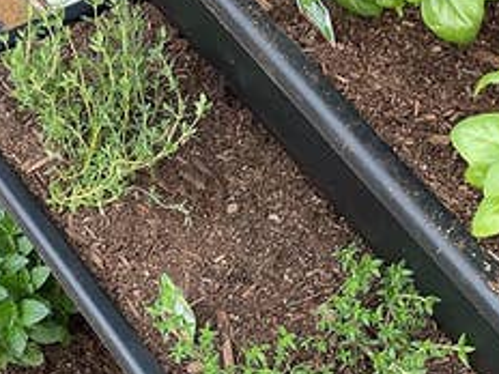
The small herb seedling at (332, 362) appears at a camera distance of 156 cm.
